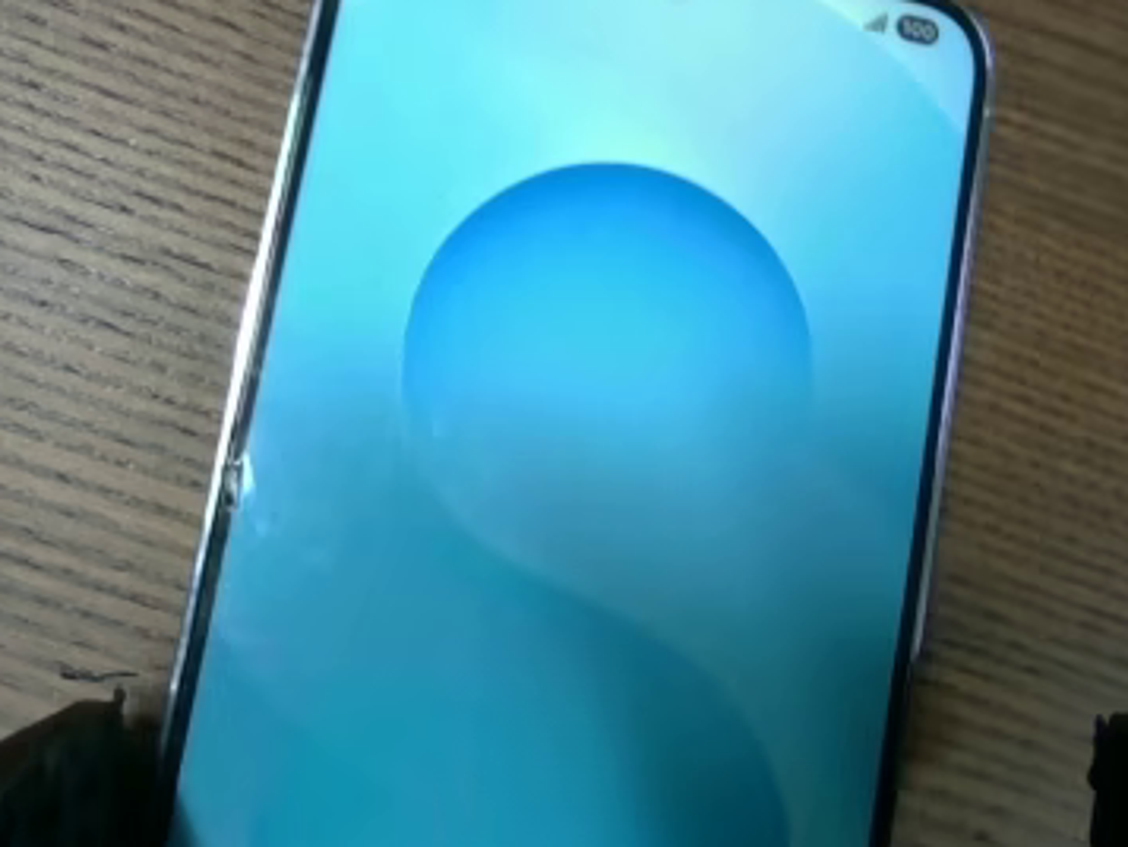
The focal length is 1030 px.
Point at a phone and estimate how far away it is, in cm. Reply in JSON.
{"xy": [548, 649], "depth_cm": 10.2}
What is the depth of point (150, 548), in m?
0.105
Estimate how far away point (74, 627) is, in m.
0.103
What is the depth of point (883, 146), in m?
0.115
